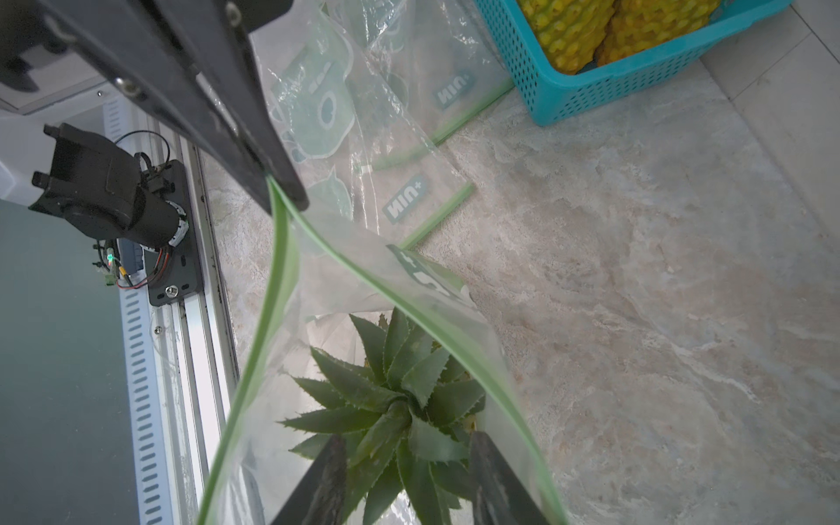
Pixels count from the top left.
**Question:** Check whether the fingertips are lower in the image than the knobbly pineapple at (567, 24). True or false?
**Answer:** True.

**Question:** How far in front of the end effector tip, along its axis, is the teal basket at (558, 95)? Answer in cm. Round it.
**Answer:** Close to 32 centimetres.

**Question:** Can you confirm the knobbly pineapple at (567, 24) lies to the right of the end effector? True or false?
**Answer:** True

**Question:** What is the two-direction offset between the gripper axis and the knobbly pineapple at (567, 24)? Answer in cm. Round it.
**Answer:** Shift 17 centimetres to the right and 18 centimetres up.

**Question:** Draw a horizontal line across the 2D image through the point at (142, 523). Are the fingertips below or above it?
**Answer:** In the 2D image, the fingertips are above the point at (142, 523).

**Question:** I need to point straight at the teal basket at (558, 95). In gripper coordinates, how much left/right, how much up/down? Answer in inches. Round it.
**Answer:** In the gripper frame, pointing the fingers straight at the teal basket at (558, 95) calls for a shift of 6 inches to the right and 4 inches up.

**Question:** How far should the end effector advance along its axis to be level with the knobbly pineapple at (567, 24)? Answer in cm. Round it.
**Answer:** Roughly 34 centimetres.

